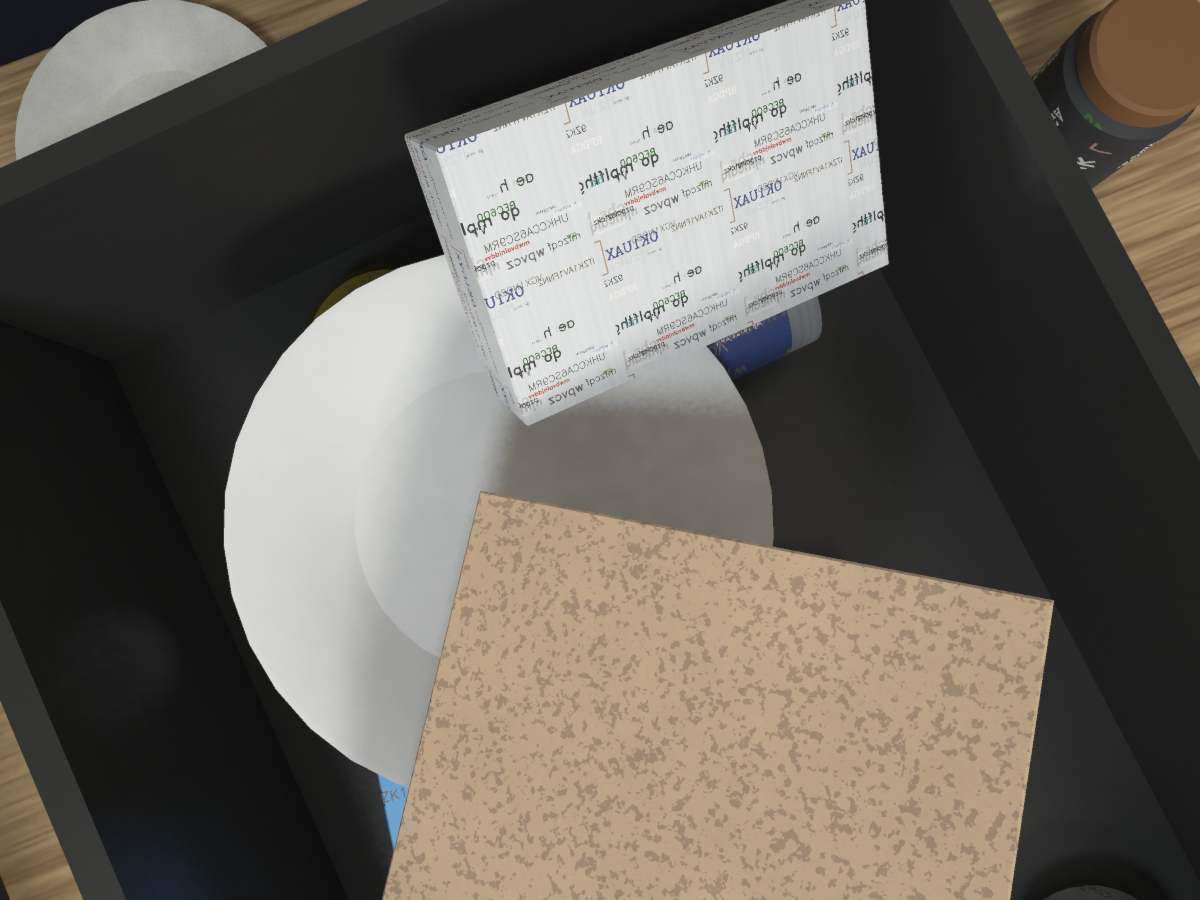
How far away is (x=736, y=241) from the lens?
0.355 meters

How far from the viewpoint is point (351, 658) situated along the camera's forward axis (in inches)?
14.32

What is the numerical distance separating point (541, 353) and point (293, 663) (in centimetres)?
14.6

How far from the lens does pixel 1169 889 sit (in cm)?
46.7

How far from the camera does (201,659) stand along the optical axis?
43.4cm

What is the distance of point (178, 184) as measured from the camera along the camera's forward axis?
1.199 ft

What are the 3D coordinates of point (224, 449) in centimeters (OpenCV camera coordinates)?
(-19.0, 0.0, 48.7)

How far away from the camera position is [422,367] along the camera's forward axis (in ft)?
1.274

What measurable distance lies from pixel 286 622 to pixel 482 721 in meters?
0.095

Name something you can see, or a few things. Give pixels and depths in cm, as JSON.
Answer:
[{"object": "jar", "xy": [1123, 81], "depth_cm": 40.4}]

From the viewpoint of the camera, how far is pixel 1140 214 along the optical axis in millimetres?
502

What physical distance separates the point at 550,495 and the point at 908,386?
0.207 metres

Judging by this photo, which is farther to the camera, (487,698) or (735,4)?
(735,4)

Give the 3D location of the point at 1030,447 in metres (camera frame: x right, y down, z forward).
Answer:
(0.191, -0.001, 0.428)

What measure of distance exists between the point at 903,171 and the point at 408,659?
29.5 centimetres

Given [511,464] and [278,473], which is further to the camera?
[511,464]

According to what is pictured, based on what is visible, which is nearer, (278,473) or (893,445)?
(278,473)

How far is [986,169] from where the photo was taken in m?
0.360
